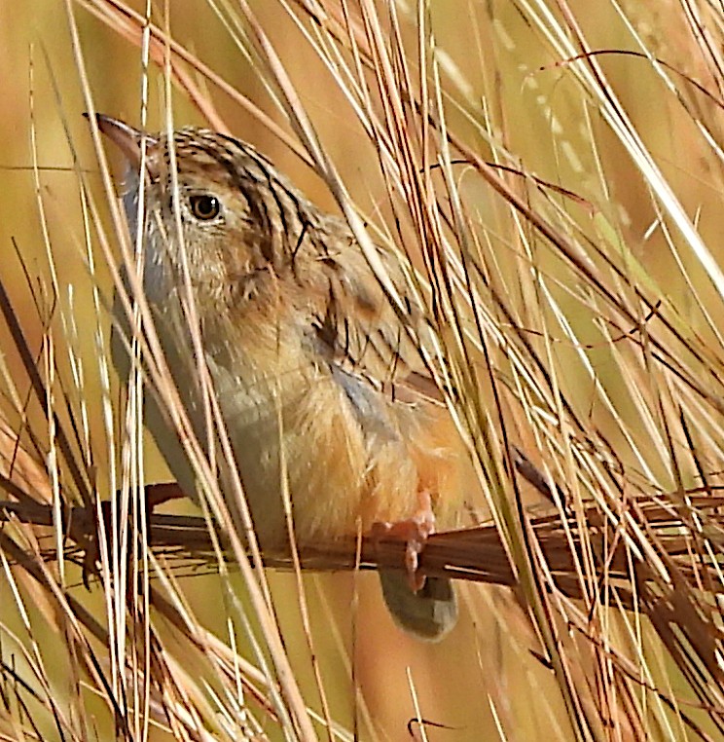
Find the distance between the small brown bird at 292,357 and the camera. Roughly 11.2 inches.
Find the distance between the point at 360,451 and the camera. Roughly 11.2 inches.
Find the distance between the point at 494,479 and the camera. Roughly 8.6 inches.
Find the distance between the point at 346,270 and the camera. Roughly 11.7 inches.
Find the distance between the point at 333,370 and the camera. Roughly 11.3 inches.
